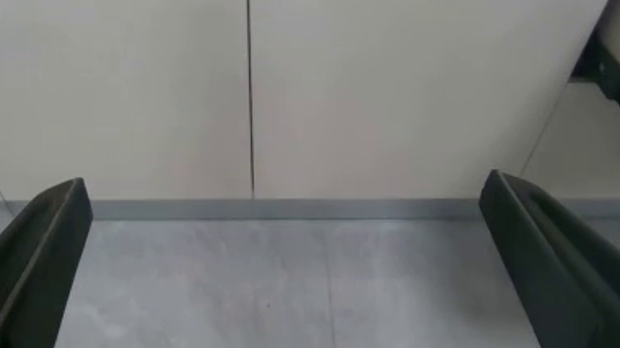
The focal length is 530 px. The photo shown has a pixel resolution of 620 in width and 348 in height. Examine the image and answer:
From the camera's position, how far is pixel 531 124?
80.6 centimetres

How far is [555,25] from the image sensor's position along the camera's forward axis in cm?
69.0

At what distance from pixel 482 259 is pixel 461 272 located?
5.2cm

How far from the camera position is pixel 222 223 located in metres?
1.004

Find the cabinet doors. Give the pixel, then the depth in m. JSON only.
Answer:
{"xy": [259, 47], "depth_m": 0.677}

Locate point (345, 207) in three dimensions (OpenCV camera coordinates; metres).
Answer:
(0.065, 0.063, 1.009)

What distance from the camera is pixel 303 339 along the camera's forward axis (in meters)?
0.838

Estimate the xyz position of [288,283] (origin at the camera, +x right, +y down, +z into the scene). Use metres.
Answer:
(-0.037, 0.190, 0.914)

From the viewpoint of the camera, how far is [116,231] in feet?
3.164

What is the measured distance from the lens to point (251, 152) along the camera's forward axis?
803mm

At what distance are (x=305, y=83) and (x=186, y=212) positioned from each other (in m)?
0.398

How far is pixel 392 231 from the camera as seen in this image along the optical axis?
1009 millimetres

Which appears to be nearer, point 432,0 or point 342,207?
point 432,0

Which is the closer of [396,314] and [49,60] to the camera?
[49,60]

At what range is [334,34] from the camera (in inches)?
26.48

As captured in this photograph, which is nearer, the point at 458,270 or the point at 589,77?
the point at 589,77

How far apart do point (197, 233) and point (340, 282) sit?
280mm

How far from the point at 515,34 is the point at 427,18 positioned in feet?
0.379
